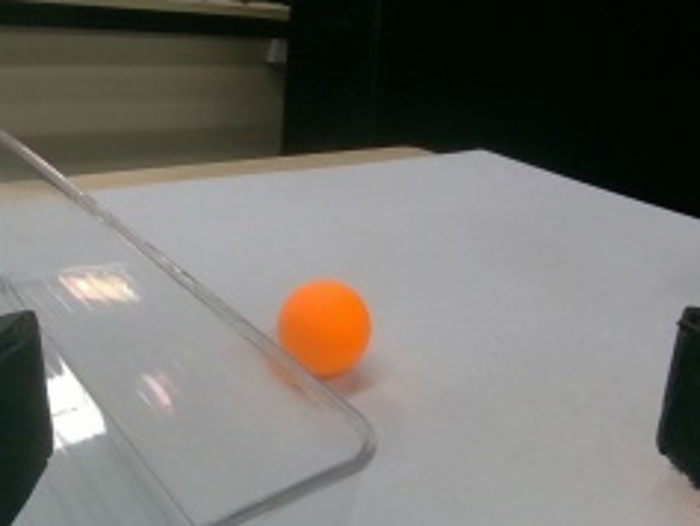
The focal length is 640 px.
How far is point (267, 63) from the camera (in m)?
1.85
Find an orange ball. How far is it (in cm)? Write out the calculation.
Position in the image: (323, 323)
Edges: (292, 292), (359, 359)
Span in the image = √((359 − 292)² + (359 − 292)²) = 95 px
Physical span ≈ 3.9 cm
Depth = focal length × physical span ÷ span in the image = 640 × 3.9 ÷ 95 = 26.3 cm
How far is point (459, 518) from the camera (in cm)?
21.3
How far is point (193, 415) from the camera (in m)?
0.18
